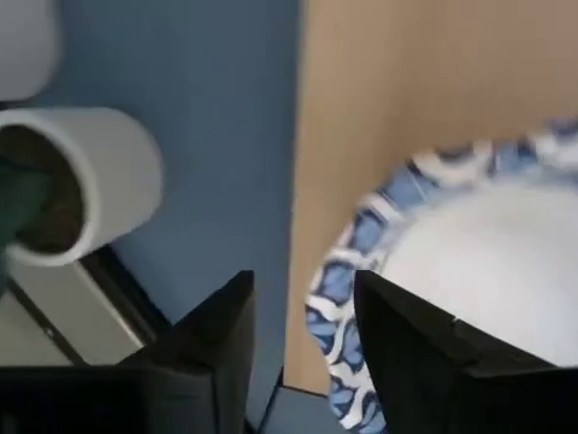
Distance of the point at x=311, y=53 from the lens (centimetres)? It's about 21.5 centimetres away.
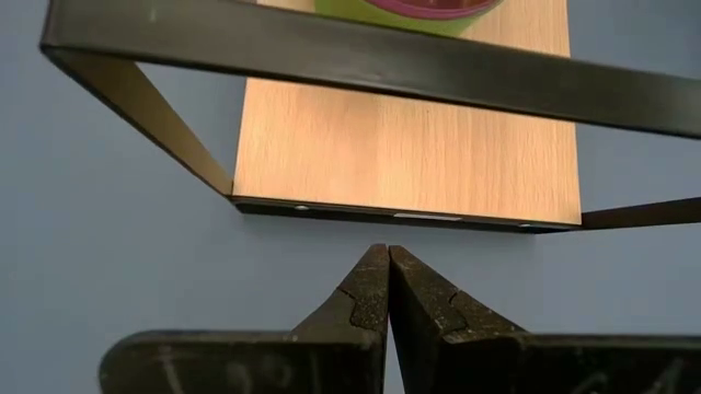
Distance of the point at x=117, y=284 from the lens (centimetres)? It's about 20.9 centimetres away.
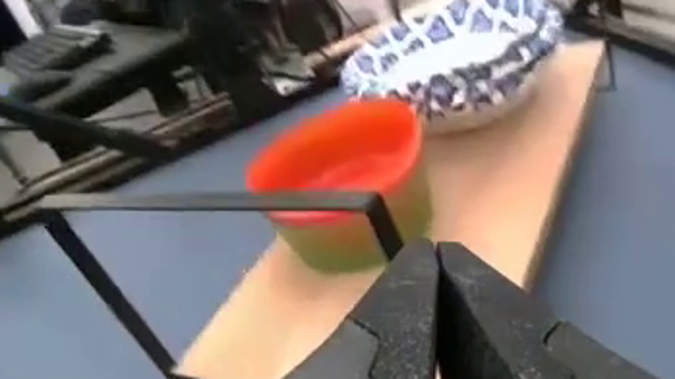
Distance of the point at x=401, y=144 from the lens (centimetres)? It's about 45.0 centimetres away.
